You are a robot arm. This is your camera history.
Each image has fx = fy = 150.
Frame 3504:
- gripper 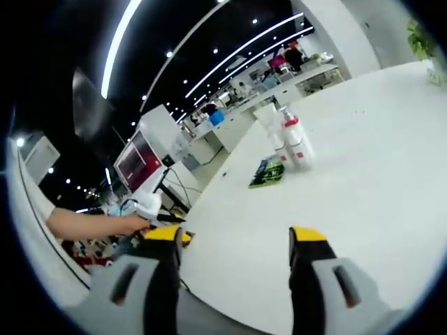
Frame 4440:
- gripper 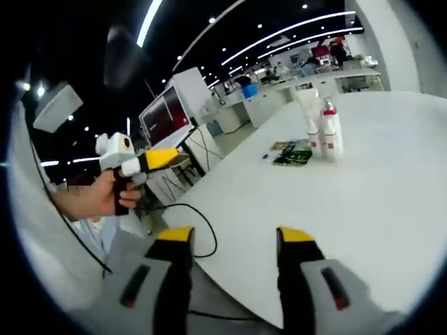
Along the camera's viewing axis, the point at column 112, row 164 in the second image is 20 centimeters out.
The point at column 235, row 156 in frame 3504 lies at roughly 78 centimeters from the camera.
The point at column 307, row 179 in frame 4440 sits 32 centimeters from the camera.
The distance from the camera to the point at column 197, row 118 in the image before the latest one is 501 centimeters.
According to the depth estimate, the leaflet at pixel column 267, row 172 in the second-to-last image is 46 centimeters from the camera.
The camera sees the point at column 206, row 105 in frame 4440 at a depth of 407 centimeters.
